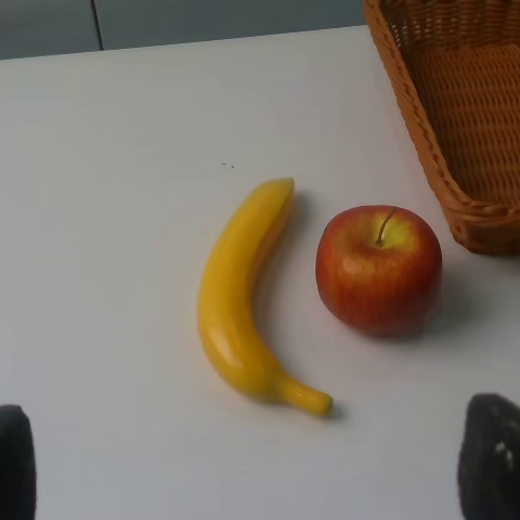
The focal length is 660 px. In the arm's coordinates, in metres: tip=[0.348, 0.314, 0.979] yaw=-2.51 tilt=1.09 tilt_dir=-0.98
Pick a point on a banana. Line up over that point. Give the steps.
Banana: at (242, 298)
Spot straight below the gripper: below the picture
Gap right in the picture ≈ 0.026 m
Gap up in the picture ≈ 0.198 m
Picture right, in the arm's axes = (cos(yaw), sin(yaw)) = (cos(-2.51), sin(-2.51)) = (-0.807, -0.590)
Picture up, in the arm's axes = (-sin(yaw), cos(yaw)) = (0.590, -0.807)
Move = gap right × picture right + gap up × picture up = 0.026 × (-0.807, -0.590) + 0.198 × (0.590, -0.807) = (0.096, -0.175) m
Target = tip + move = (0.348, 0.314) + (0.096, -0.175) = (0.444, 0.139) m
Length of the move = √(0.096² + (-0.175)²) = 0.200 m
Already lined up (within 0.02 m)? 0.200 ≥ 0.02, so no
